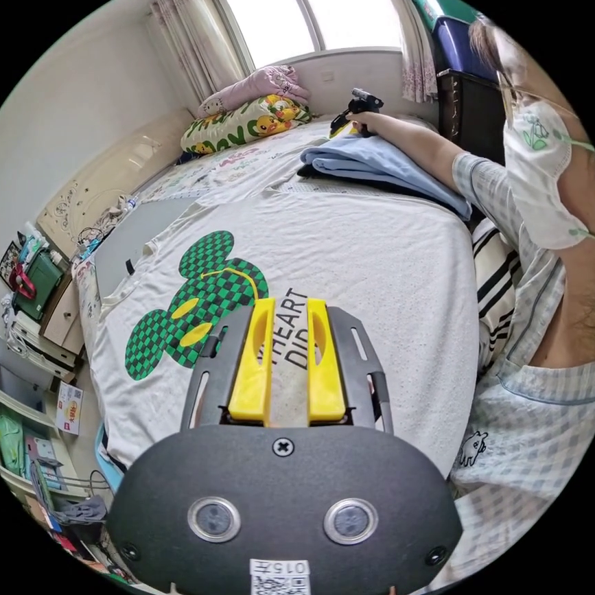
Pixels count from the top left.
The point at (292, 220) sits 45.7cm from the camera.
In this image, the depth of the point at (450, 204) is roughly 38.0cm.
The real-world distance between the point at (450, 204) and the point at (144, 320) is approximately 87.2cm.
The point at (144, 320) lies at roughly 41.3cm from the camera.
